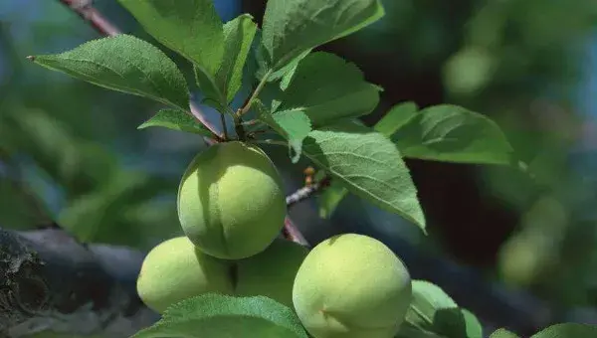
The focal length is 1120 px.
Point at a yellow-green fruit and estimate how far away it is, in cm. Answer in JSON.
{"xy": [232, 201], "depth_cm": 36.7}
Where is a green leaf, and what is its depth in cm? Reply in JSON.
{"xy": [123, 68], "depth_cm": 36.5}
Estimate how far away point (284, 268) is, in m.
0.392
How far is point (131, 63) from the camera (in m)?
0.366
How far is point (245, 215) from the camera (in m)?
0.367
